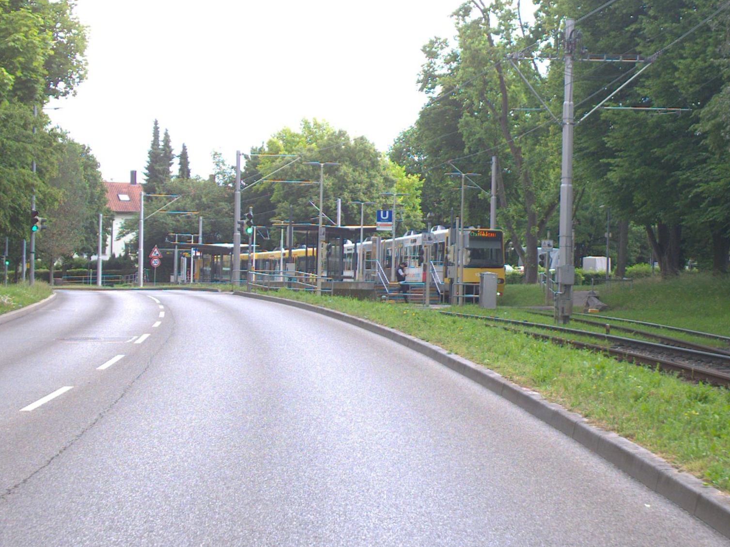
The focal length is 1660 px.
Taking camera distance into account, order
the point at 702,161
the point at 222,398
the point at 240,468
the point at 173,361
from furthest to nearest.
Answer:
the point at 702,161
the point at 173,361
the point at 222,398
the point at 240,468

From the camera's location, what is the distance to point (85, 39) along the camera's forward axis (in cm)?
3864

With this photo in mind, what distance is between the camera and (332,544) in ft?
28.0

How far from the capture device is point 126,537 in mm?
8820

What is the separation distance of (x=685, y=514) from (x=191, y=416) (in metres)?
6.77

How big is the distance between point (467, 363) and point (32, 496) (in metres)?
11.6

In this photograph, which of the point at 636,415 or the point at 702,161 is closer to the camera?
the point at 636,415

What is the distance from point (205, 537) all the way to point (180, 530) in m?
0.35

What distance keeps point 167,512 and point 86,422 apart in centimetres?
535

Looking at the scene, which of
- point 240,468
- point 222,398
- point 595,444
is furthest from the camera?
point 222,398

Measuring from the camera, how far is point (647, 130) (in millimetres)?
57462

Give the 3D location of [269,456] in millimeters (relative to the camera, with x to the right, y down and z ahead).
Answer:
(-702, 1337, 12177)

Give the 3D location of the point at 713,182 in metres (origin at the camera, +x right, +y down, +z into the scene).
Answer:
(11.28, -2.93, 53.67)

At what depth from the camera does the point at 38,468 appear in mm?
11579

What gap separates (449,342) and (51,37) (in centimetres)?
1408

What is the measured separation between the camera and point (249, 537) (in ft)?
29.1

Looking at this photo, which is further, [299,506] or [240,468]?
[240,468]

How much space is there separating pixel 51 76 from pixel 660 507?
28769 mm

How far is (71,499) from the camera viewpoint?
33.2ft

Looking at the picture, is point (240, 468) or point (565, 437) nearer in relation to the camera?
point (240, 468)

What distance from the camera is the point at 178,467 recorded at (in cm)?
1157

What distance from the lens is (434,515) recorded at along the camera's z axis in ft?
31.3

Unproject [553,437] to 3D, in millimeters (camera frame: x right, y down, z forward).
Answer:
(1520, 1314, 13392)
